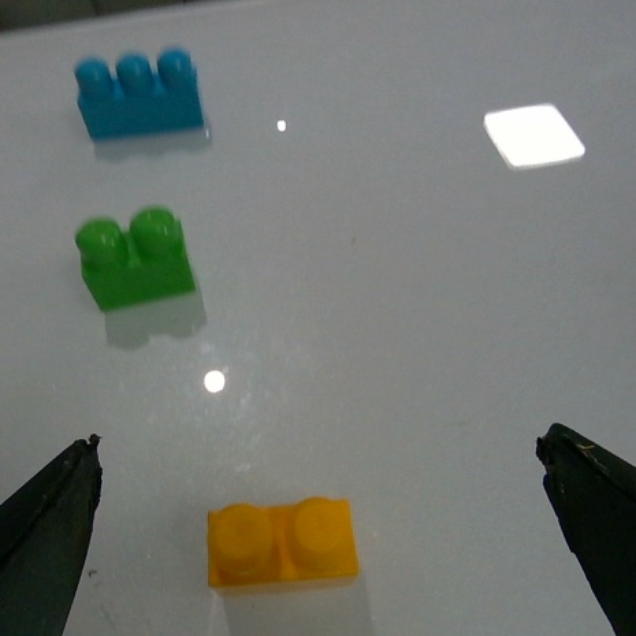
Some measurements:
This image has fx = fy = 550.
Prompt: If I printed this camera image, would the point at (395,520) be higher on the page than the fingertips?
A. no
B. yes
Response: A

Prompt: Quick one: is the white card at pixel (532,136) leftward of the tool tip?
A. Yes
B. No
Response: B

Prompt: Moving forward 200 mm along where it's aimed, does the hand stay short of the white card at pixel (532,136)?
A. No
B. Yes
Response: B

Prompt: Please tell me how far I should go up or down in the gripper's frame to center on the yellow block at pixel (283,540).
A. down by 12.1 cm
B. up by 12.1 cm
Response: A

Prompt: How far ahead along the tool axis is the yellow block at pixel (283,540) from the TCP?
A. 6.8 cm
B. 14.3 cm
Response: A

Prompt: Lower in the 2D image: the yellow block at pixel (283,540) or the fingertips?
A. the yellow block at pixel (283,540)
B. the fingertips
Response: A

